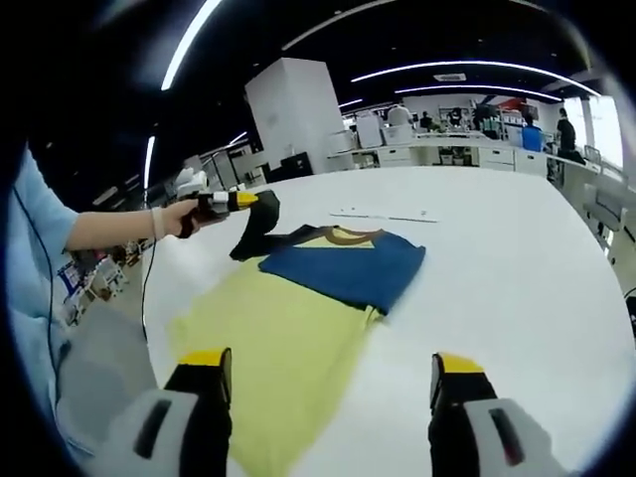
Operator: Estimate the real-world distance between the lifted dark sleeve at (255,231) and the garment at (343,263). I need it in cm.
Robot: about 22.8 cm
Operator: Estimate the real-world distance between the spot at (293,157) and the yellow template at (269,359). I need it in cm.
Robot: about 282.7 cm
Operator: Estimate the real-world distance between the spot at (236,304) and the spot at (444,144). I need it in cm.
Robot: about 240.9 cm
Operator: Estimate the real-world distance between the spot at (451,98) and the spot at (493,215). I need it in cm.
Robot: about 641.8 cm
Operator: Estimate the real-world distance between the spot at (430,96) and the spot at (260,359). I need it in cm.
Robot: about 694.5 cm
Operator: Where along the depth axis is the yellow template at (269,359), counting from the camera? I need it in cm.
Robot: about 22.7 cm
